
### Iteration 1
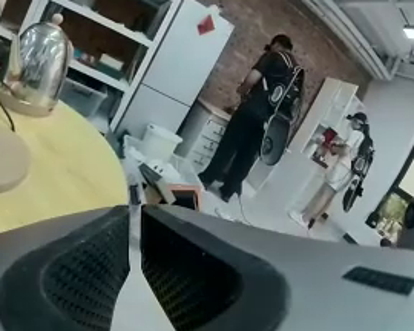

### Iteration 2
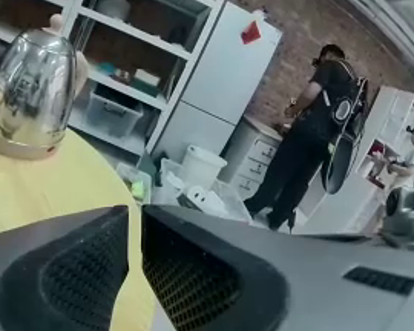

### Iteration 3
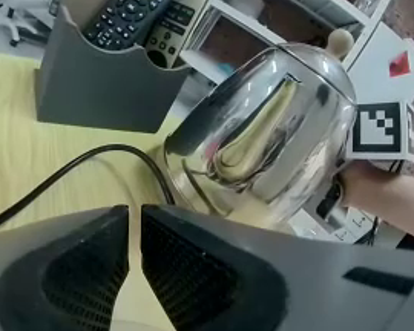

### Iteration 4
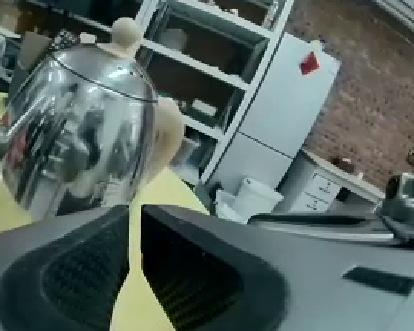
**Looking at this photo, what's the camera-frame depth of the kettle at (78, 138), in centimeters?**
about 13 cm

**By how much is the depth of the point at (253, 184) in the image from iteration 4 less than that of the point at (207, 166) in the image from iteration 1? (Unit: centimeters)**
60 cm

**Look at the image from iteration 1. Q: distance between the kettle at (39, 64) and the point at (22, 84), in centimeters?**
about 5 cm

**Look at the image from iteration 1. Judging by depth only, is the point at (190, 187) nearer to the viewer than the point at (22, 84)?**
no

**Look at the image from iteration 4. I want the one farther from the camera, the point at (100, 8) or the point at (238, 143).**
the point at (238, 143)

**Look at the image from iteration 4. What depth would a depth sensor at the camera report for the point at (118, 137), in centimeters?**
about 15 cm

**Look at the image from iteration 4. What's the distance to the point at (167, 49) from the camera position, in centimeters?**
about 158 cm

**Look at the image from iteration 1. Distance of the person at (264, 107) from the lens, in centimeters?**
about 221 cm

